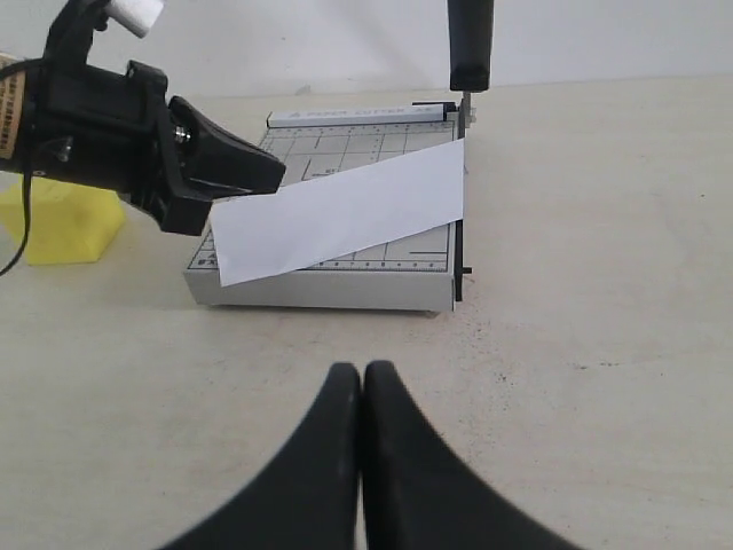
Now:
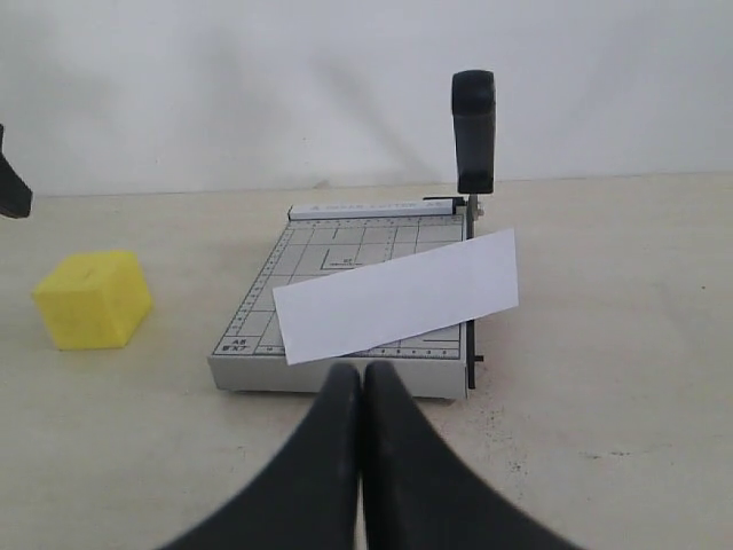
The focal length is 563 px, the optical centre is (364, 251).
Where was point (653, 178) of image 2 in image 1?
[656, 81]
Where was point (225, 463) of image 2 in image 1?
[204, 377]
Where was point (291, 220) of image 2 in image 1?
[270, 128]
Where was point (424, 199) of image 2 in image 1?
[413, 105]
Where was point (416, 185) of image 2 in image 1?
[405, 90]
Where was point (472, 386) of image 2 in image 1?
[459, 299]
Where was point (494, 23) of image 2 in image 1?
out of view
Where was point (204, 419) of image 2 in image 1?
[182, 334]
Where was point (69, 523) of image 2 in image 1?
[44, 438]
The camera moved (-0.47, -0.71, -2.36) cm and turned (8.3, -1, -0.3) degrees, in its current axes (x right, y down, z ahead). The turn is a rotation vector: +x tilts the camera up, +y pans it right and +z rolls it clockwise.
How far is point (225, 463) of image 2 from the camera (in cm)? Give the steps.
Match in image 1: (204, 377)
Lens distortion: small
With the camera's turn undone = (204, 377) rotated by (-8.3, 1, 0.3) degrees = (207, 464)
Shift in x = 207 − 225 = -18 px
Pixels from centre = 207 − 364 = -157 px
Depth = (focal length × move right − pixels from centre × move ahead) / shift = (563 × (-0.47) − (-157) × (-2.36)) / (-18) = (-264.61 − 370.52) / (-18) = -635.13 / (-18) = 35.3 cm
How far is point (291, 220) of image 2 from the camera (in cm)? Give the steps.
Match in image 1: (270, 128)
Lens distortion: small
With the camera's turn undone = (270, 128) rotated by (-8.3, 1, 0.3) degrees = (282, 211)
Shift in x = 282 − 291 = -9 px, too small to triangulate
Depth by eye ≈ 56.3 cm
